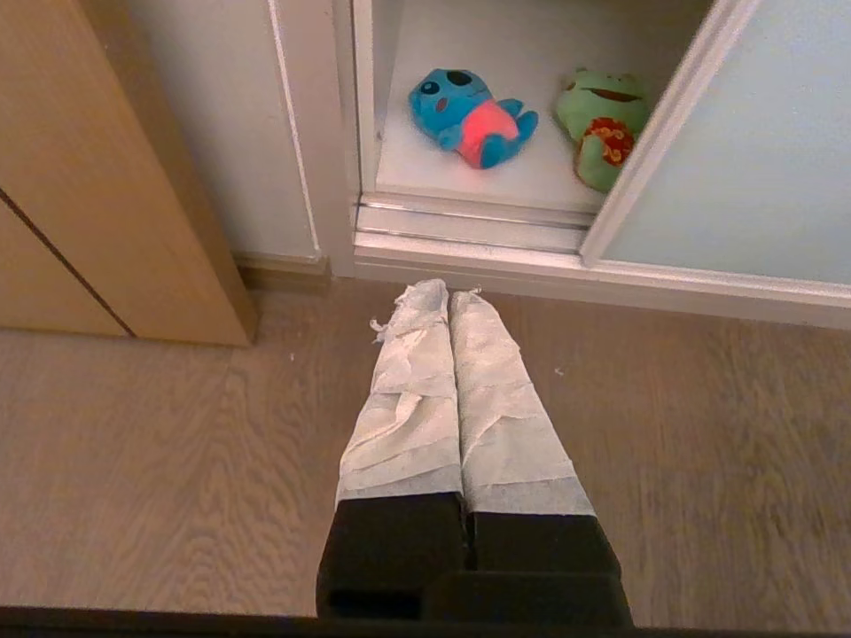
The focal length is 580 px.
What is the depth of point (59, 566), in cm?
68.2
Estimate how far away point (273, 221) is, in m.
0.72
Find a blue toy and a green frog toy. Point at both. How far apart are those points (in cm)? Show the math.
Blue toy: pixel (471, 120), depth ≈ 78.0 cm
Green frog toy: pixel (602, 124), depth ≈ 78.5 cm
Gap in the image plane ≈ 18.1 cm
Depth gap = 78.5 - 78.0 = 0.5 cm
Straight-line distance = sqrt(gap in the image plane^2 + depth gap^2) = sqrt(18.1^2 + 0.5^2) = 18.1 cm
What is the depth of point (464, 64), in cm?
93.0
